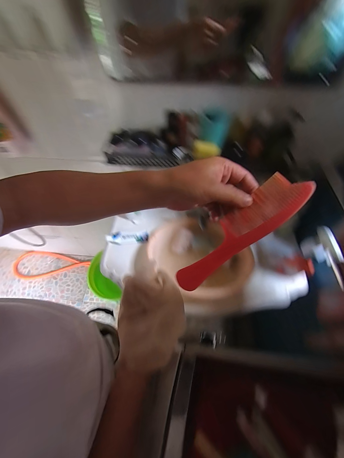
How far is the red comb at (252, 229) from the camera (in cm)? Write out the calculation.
Endpoints: (182, 289), (312, 181)
Real size ≈ 22.9 cm
Size in pixels = √((312 − 182)² + (289 − 181)²) = 169 px
Focal length ≈ 190 px
Distance from the camera = focal length × real size / size in pixels = 190 × 22.9 / 169 = 25.7 cm
